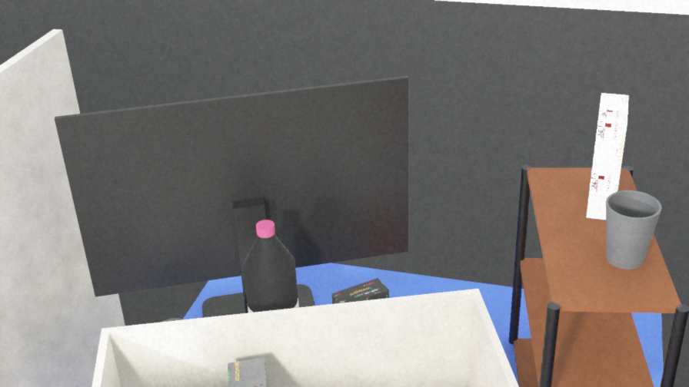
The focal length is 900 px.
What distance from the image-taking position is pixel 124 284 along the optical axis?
1642mm

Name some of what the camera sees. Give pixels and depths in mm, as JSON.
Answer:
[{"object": "cup", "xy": [628, 230], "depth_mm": 1187}, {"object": "monitor", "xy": [234, 176], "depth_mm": 1571}, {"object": "box", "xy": [607, 152], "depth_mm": 1276}]

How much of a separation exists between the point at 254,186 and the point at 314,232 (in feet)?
0.504

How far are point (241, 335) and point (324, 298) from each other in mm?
395

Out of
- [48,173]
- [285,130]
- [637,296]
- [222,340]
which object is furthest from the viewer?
[48,173]

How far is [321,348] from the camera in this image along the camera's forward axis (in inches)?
57.52

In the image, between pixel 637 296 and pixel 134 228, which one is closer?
pixel 637 296

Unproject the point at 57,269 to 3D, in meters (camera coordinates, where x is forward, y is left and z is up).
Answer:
(1.872, 0.599, -0.158)

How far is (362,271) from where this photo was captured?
1872 millimetres

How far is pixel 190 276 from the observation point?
1.661 m

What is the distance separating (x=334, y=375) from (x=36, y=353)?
0.699m

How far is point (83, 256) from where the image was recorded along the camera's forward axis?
1968 mm

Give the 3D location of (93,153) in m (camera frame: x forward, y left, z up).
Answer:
(1.498, 0.419, 0.066)

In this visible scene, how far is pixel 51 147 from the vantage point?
1801mm

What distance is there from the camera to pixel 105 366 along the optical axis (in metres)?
1.342

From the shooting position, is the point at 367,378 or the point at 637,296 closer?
the point at 637,296

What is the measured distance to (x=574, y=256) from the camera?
1257 mm

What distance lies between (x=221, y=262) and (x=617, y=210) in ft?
2.433
